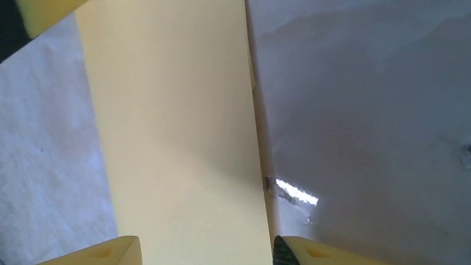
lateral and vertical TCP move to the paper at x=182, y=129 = left by 1.0 cm; up by 1.6 cm
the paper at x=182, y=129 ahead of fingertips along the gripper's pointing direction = 4.3 cm
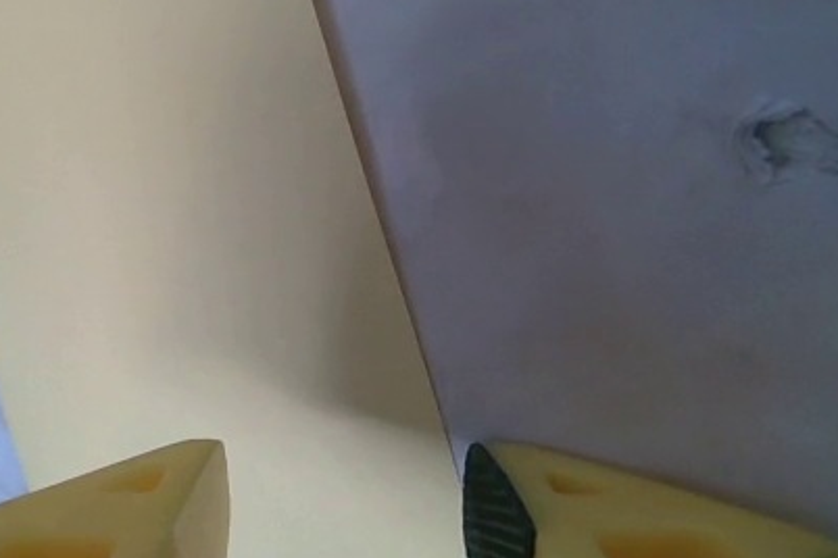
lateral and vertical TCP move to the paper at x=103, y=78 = left by 3.4 cm; up by 3.5 cm
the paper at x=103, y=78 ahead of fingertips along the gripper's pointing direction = 3.7 cm
